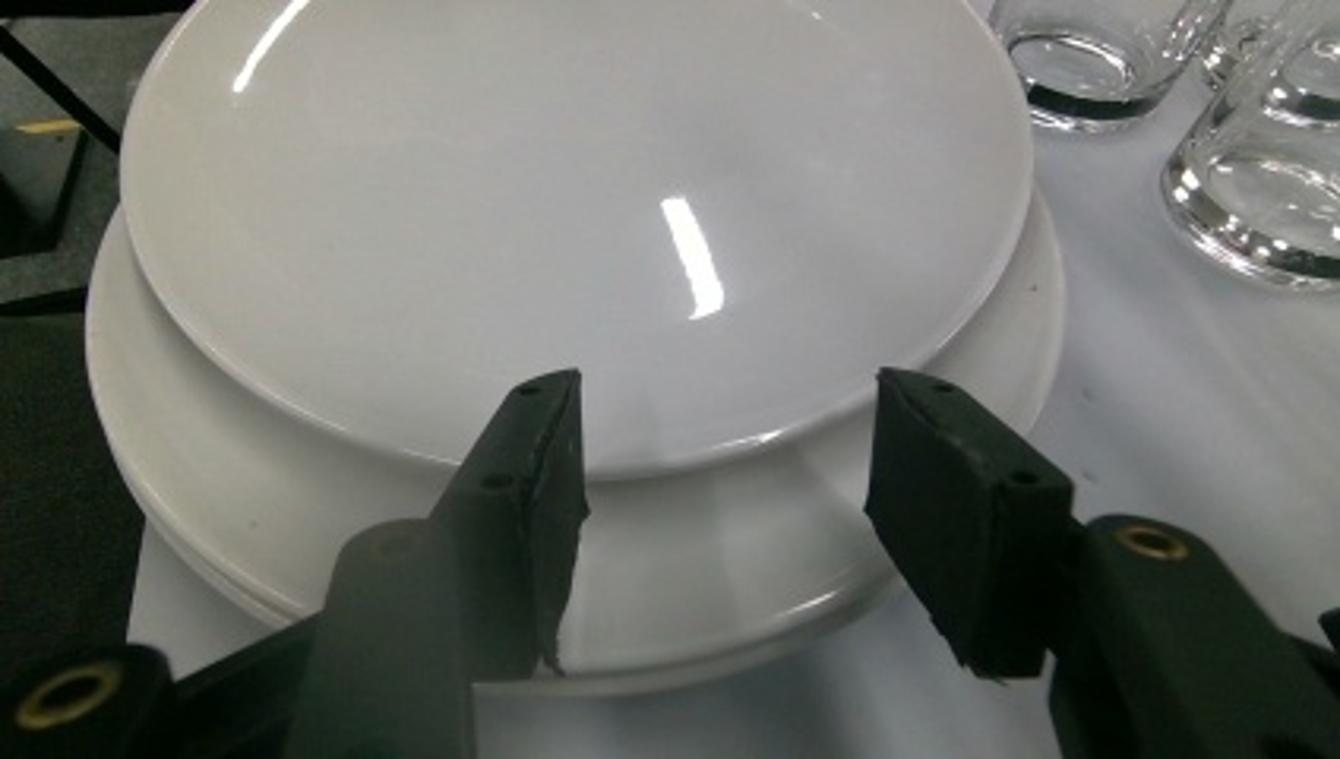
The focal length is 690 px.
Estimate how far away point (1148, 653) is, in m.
0.052
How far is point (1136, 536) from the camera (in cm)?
6.6
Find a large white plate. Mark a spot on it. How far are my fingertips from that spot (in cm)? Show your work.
Where the fingertips would meet: pixel (722, 418), depth: about 11.2 cm
Large white plate: pixel (681, 197), depth: about 16.0 cm
Forward = object depth - fingertip depth = 16.0 - 11.2 = 4.8 cm
Right of the fingertips: about -0.6 cm
Down from the fingertips: about -4.8 cm
Distance = sqrt(forward^2 + right^2 + down^2) = sqrt(4.8^2 + (-0.6)^2 + (-4.8)^2) = 6.8 cm
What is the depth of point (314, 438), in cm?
10.0
